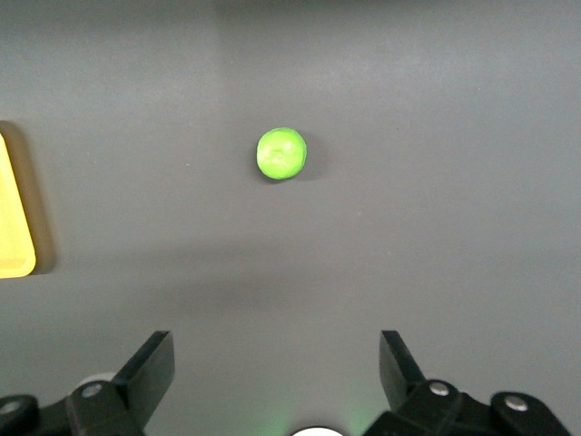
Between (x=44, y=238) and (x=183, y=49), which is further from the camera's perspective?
(x=44, y=238)

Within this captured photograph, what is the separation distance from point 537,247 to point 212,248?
543 millimetres

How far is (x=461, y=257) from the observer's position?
1.926 feet

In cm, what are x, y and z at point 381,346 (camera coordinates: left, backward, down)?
(-3.7, -14.5, 5.3)

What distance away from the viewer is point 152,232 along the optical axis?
23.29 inches

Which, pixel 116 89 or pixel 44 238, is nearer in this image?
pixel 116 89

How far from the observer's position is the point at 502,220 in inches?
22.43

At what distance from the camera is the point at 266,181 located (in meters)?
0.565

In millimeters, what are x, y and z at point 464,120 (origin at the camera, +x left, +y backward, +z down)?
(-263, -535, -152)

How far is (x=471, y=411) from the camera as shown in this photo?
0.101 m

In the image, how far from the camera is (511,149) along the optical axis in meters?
0.543

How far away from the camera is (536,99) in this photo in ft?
1.723

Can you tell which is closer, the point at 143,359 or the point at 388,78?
the point at 143,359

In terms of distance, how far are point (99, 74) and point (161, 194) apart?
20.4 cm

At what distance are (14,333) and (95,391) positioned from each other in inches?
28.50

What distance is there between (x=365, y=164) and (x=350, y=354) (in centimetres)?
34.2

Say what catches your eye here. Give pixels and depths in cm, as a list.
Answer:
- apple [282,153]: 47.8 cm

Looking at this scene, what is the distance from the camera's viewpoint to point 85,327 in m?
0.639
